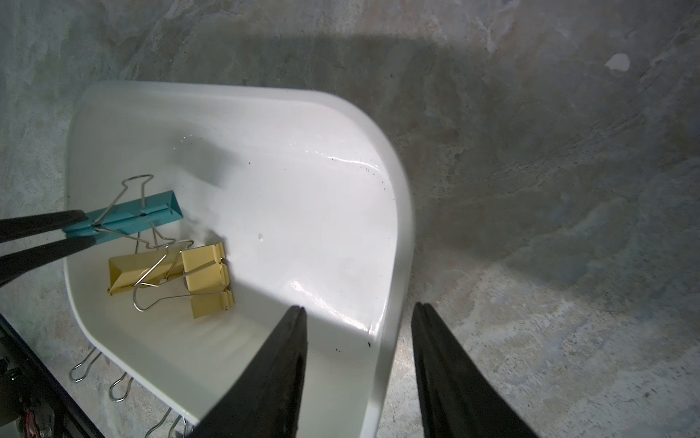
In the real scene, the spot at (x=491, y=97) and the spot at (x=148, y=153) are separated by 257 mm, point to point.
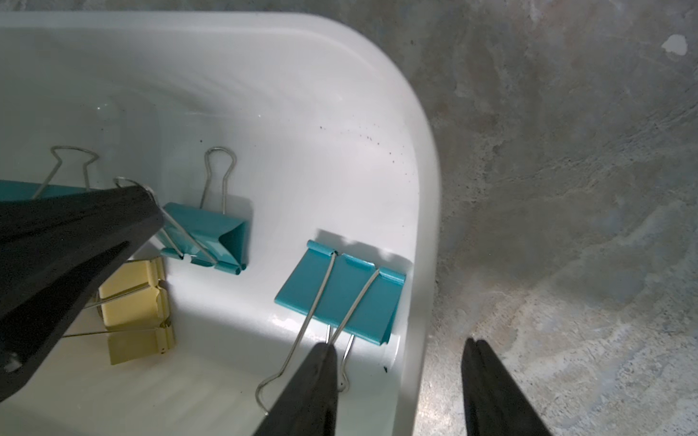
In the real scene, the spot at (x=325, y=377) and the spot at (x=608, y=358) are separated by 127 mm, point to point.
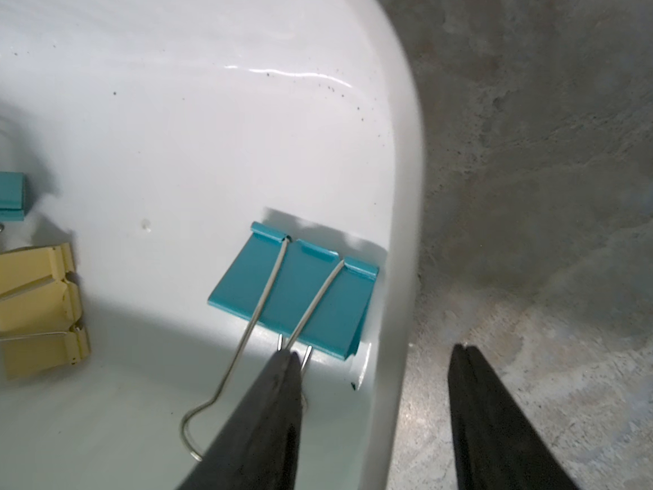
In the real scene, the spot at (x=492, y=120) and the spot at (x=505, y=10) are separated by 36 mm, point to point.
